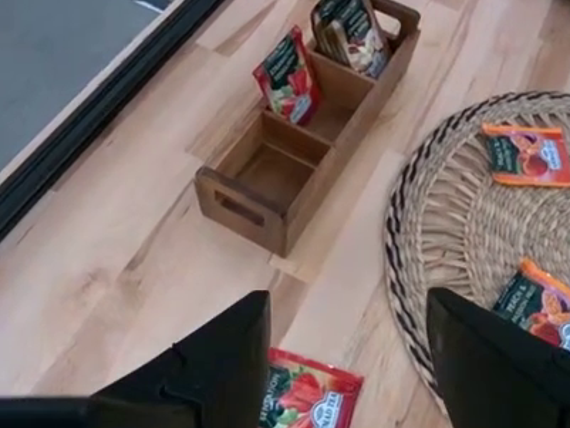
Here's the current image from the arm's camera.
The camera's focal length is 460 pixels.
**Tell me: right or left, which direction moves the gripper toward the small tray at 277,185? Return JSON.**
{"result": "left"}

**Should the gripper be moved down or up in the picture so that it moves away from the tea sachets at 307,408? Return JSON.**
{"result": "up"}

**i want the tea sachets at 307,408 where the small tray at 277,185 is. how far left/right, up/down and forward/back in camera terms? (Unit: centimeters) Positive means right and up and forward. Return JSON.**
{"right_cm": -2.5, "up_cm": 15.5, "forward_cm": 7.3}

